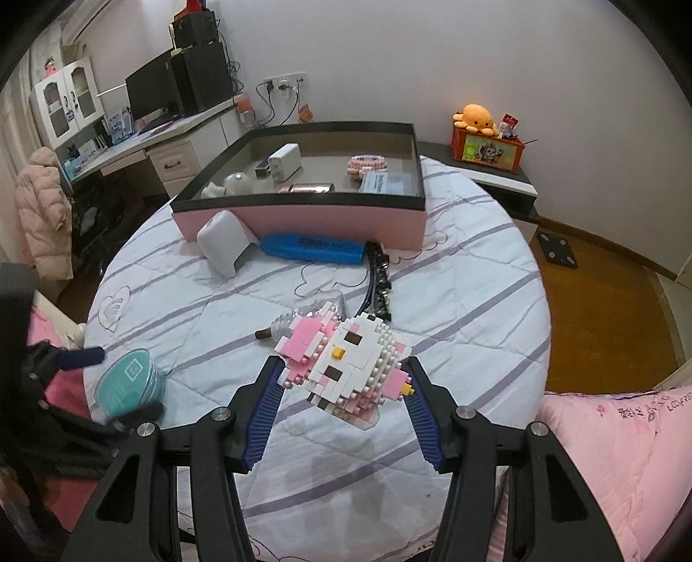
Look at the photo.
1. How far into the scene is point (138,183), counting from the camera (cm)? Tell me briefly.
176.6 cm or so.
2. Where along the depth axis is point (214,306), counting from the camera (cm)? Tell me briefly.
That's 22.5 cm.
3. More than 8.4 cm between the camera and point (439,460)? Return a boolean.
false
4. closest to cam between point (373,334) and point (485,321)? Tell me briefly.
Point (373,334) sits closer.
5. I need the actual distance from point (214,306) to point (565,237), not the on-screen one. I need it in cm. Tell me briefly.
My estimate is 189.1 cm.
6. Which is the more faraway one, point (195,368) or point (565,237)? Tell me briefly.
My answer is point (565,237).
